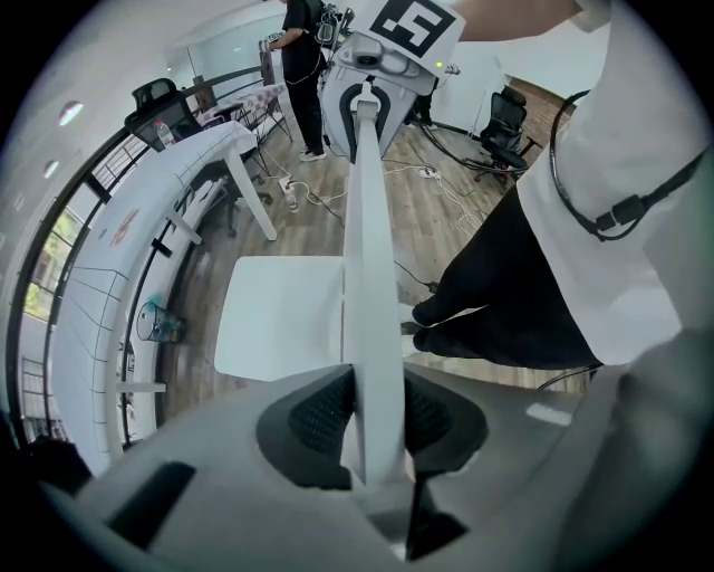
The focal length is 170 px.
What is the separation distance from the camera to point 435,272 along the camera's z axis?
1.052 metres

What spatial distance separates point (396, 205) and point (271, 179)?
120.0cm

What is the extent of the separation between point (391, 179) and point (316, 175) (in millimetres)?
697

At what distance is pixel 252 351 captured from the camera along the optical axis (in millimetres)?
395

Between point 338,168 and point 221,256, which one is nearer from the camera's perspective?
point 221,256

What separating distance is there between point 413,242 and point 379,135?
3.397 ft

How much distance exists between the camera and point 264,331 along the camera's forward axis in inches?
16.75

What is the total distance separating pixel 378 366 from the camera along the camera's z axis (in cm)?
7.7

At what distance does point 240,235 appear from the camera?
1.077 meters

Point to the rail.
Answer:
(368, 280)

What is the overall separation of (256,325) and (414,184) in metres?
1.634

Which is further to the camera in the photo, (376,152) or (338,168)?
(338,168)

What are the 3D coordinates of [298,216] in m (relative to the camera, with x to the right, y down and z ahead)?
(-0.474, -0.512, 1.177)

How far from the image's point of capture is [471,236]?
3.951 ft

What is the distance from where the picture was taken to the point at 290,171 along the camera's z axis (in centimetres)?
140.9

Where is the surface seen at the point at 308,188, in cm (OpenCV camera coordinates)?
(-45.7, -82.8, 130.7)

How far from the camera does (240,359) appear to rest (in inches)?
15.00

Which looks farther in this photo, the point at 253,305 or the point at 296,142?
the point at 296,142
